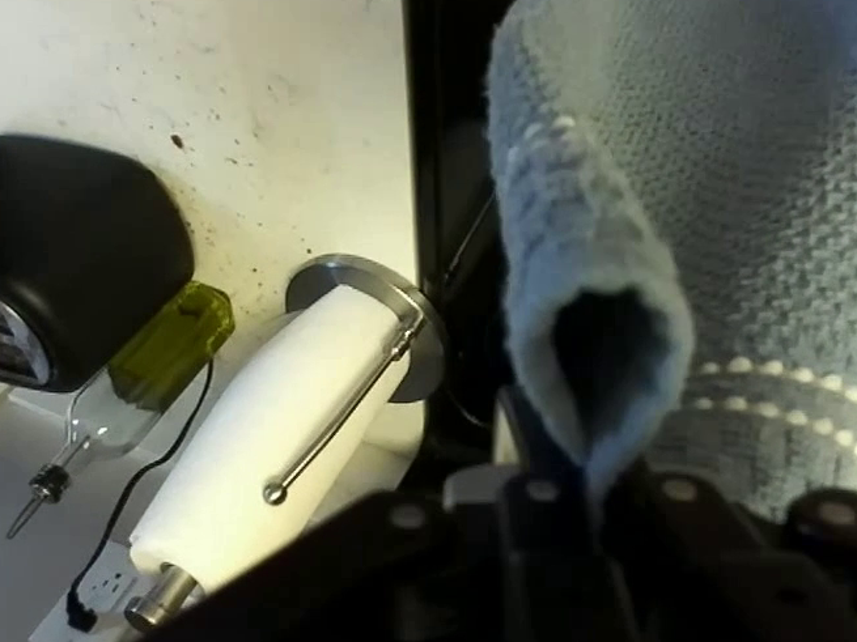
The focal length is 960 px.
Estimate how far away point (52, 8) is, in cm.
79.0
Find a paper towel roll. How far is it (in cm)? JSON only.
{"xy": [211, 528], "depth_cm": 69.9}
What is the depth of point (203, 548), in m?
0.69
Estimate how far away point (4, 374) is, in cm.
85.9
